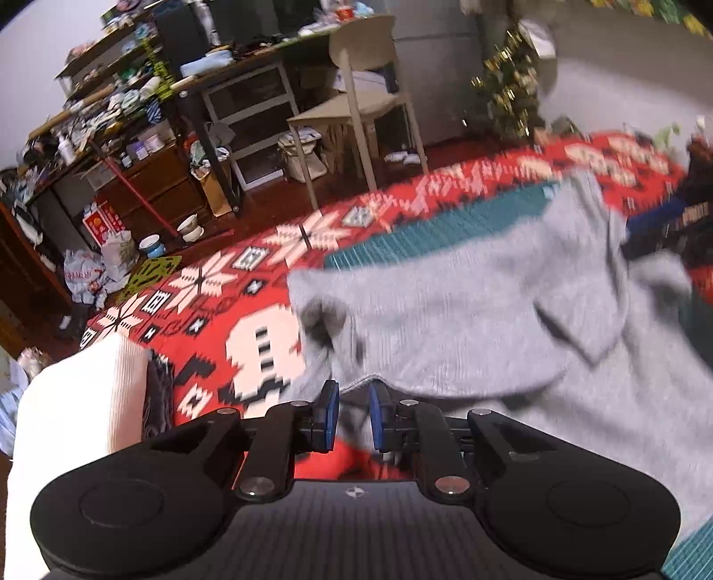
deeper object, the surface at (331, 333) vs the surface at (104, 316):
The surface at (104, 316)
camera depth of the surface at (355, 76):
1253 mm
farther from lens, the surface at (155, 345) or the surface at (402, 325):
The surface at (155, 345)
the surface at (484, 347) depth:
172 mm
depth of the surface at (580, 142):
393 mm
